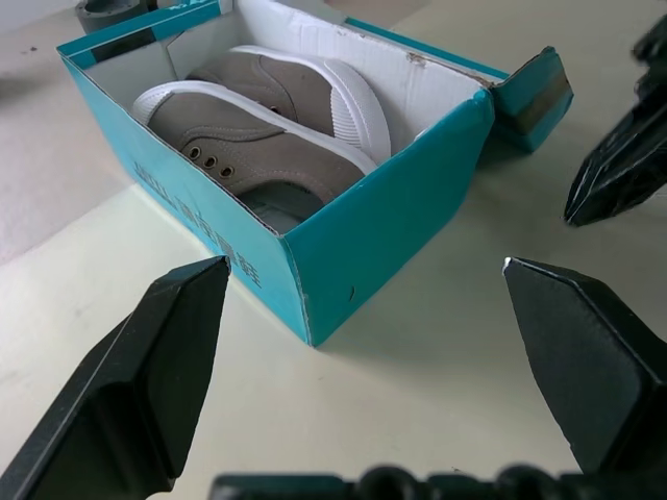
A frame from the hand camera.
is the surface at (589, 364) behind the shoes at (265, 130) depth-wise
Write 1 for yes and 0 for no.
0
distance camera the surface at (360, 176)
I'd estimate 20.6 cm.
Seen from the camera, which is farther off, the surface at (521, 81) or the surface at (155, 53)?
The more distant is the surface at (155, 53).
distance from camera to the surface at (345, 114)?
Depth: 24.4 cm.
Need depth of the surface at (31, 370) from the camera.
Depth: 20.9 cm.
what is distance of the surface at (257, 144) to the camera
The surface at (257, 144) sits about 22.2 cm away.
